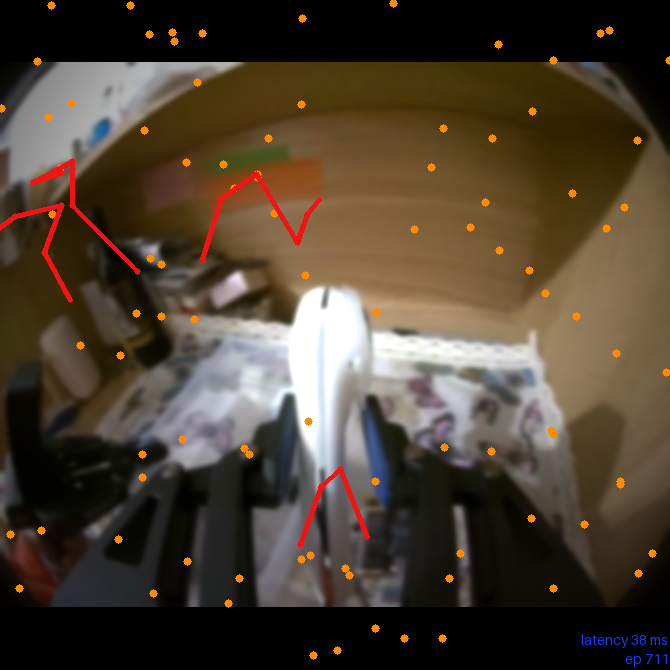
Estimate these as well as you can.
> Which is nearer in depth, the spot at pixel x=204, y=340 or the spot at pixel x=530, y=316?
the spot at pixel x=530, y=316
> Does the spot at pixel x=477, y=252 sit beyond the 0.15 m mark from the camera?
yep
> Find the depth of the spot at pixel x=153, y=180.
0.354 m
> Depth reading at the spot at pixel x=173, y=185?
0.356 m
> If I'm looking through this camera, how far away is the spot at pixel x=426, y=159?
0.259 m
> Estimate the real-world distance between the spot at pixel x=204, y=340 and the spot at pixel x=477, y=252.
0.440 m
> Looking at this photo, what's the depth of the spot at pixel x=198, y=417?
0.286 m
